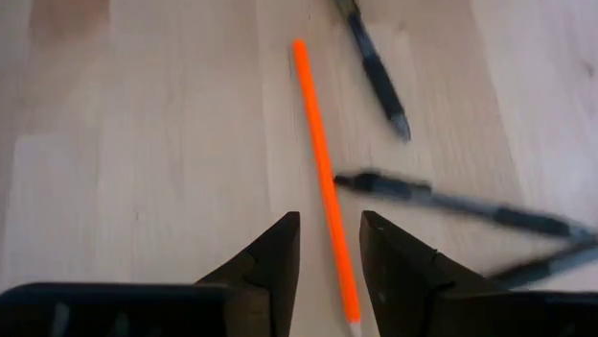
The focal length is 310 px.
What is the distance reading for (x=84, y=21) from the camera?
19.4cm

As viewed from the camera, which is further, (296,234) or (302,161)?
(302,161)

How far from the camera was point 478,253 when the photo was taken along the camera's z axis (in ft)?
0.535

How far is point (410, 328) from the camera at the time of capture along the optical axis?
6.7cm

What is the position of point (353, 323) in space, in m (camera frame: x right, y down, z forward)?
(0.027, 0.077, 0.153)

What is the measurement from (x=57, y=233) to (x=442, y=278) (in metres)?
0.185

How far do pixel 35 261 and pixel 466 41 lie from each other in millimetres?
275

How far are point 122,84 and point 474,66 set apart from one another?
21.4 centimetres

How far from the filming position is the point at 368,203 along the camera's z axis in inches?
6.65

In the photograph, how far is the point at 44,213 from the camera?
0.537 feet

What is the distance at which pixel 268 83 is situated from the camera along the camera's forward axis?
18.5 centimetres

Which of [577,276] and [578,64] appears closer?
[577,276]

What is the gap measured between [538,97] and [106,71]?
261 millimetres

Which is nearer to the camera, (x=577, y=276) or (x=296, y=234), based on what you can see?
(x=296, y=234)

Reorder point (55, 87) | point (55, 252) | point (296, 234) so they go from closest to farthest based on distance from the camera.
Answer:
point (296, 234) < point (55, 252) < point (55, 87)

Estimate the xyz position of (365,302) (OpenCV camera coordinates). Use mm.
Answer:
(34, 68, 156)

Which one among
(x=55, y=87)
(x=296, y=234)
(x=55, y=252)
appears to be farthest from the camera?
(x=55, y=87)

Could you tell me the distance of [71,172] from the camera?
16.9 cm

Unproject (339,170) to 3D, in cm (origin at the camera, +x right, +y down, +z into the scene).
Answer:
(2.3, 0.1, 17.3)

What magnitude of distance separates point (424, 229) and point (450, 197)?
2.4cm

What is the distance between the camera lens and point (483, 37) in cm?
19.7

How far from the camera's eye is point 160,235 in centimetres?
16.2

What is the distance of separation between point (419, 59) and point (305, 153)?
94 mm
